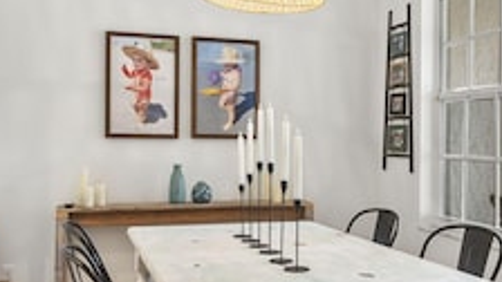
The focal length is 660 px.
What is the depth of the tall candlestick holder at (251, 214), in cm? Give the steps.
Opposite edges: (251, 173), (250, 246)
Actual span ≈ 37.4 cm
Apparent span = √((251 − 250)² + (246 − 173)²) = 73 px
Depth = focal length × actual span ÷ apparent span = 660 × 37.4 ÷ 73 = 338.1 cm
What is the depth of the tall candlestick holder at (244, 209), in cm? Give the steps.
Opposite edges: (247, 175), (247, 241)
Actual span ≈ 34.0 cm
Apparent span = 241 − 175 = 66 px
Depth = focal length × actual span ÷ apparent span = 660 × 34.0 ÷ 66 = 340.0 cm
